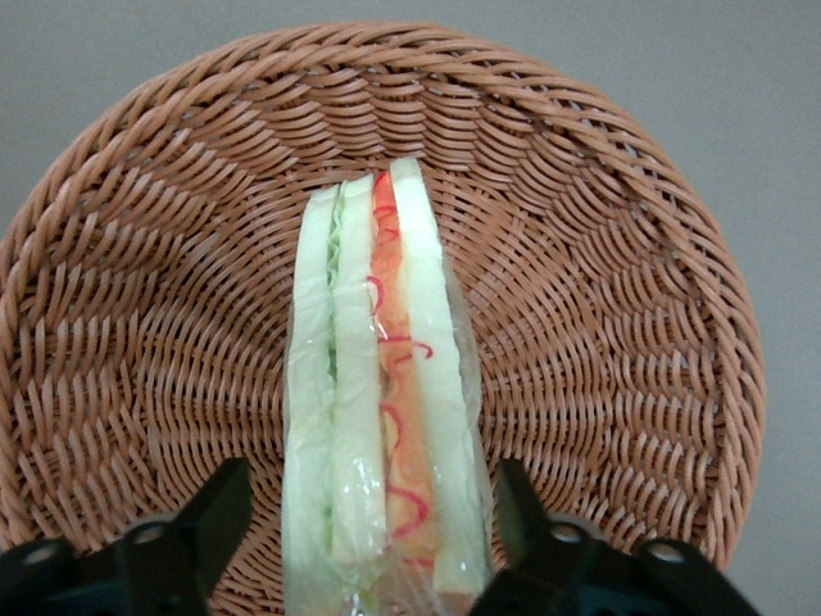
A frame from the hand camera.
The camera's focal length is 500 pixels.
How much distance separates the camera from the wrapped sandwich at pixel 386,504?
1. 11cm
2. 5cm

1

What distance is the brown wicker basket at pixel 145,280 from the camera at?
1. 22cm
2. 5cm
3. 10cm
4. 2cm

1

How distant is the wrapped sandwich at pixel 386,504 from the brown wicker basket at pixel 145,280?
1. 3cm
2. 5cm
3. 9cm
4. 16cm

4

